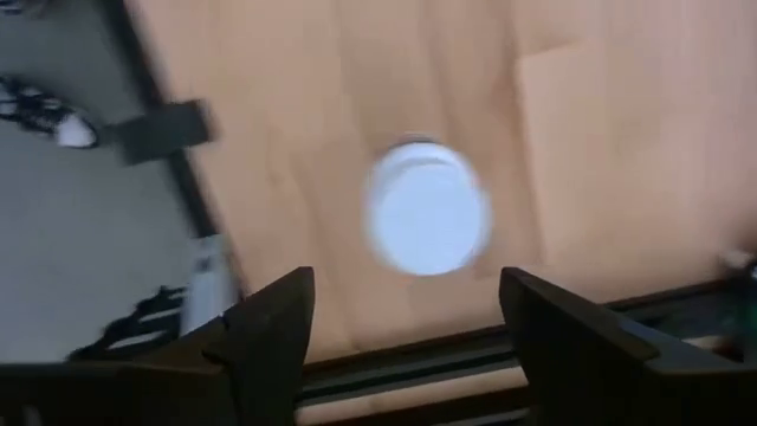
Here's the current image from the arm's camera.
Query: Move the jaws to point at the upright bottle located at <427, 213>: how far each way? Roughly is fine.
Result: Right 8 mm and up 8 mm
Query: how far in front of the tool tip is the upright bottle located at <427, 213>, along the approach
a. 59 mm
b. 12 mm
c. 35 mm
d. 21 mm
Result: c. 35 mm
